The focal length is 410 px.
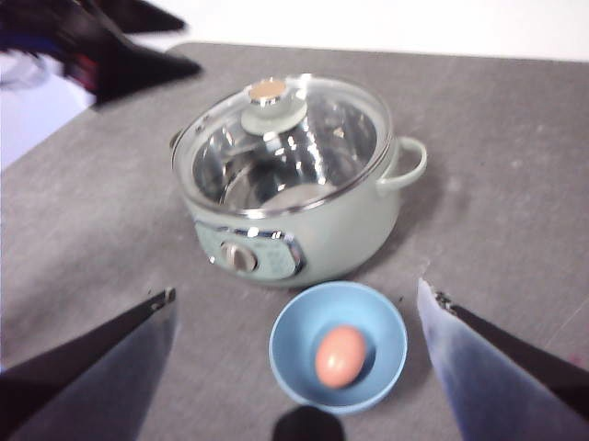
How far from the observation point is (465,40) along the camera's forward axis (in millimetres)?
728

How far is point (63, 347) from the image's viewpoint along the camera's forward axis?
89 millimetres

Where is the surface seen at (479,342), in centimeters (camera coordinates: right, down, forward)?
(4.2, 2.9, 9.8)

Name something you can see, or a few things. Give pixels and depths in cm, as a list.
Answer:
- egg (340, 356): 36.7 cm

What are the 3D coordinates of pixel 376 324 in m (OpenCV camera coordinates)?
(0.071, 0.101, 0.396)

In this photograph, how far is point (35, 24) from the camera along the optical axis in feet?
0.94

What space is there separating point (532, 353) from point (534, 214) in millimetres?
442

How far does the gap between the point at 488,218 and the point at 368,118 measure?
0.606 feet

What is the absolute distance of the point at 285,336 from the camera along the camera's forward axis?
1.272 ft

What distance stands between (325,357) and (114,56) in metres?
0.30

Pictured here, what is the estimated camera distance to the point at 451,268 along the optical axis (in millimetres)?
450

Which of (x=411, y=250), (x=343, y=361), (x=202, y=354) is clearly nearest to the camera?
(x=343, y=361)

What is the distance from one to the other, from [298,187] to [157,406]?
0.30 metres

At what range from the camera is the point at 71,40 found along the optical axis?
0.30 m

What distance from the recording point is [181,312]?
1.570ft

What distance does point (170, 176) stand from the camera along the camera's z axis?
2.170ft

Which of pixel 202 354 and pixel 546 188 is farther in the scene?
pixel 546 188

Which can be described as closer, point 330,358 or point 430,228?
point 330,358
